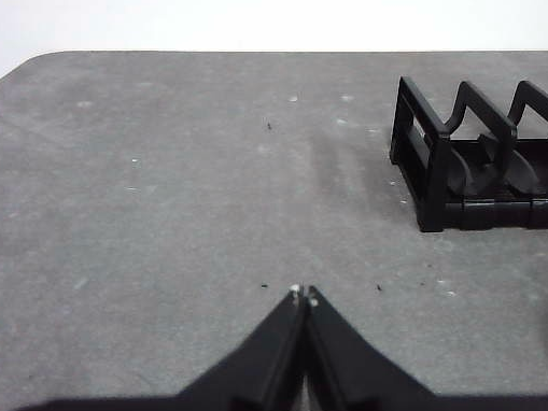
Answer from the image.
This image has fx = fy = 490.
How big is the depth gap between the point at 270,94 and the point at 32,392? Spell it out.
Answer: Three hundred forty-one millimetres.
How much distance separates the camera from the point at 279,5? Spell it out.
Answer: Seven hundred twenty-four millimetres.
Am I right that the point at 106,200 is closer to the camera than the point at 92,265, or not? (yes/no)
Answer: No.
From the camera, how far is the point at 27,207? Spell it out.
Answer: Three hundred eighty-nine millimetres.
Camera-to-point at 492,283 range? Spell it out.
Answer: Three hundred eight millimetres.
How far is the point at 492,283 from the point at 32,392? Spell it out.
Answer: Two hundred sixty-nine millimetres.
